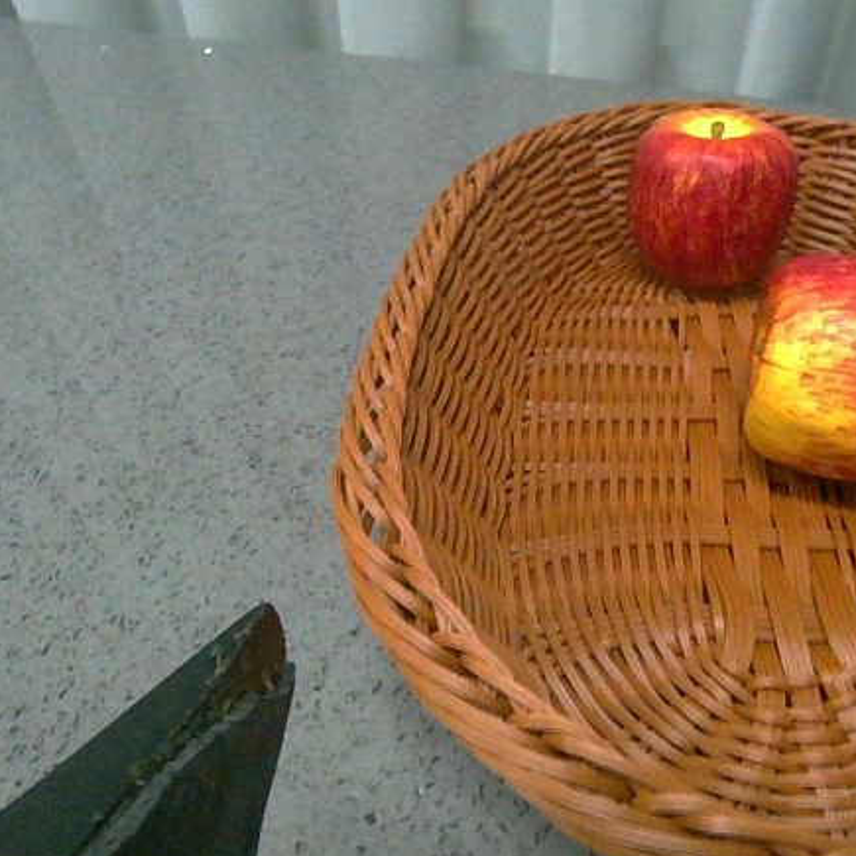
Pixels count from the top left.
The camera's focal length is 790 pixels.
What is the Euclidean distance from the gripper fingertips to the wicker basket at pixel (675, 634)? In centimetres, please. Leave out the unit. 12.2
